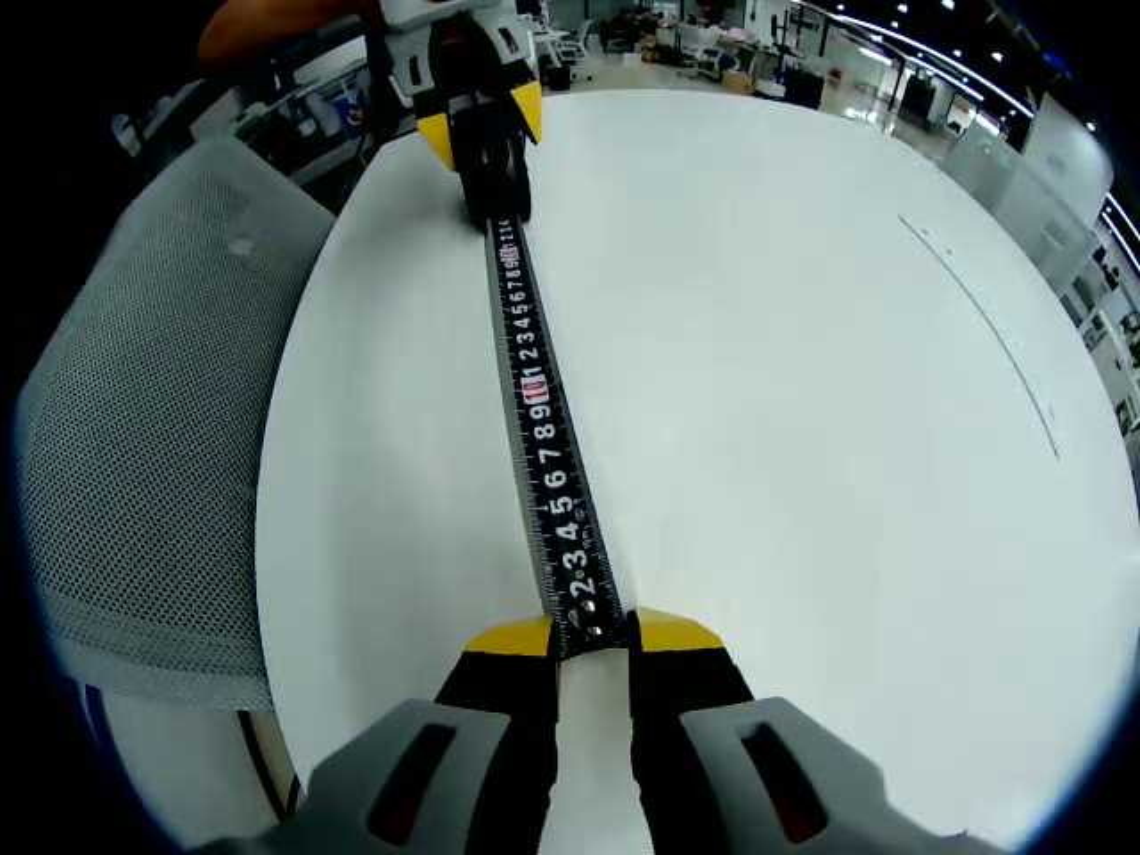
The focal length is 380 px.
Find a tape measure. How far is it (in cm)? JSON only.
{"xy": [567, 547], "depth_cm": 12.9}
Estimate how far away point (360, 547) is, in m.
0.143
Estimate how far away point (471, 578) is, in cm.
13.7
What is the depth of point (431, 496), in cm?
15.2
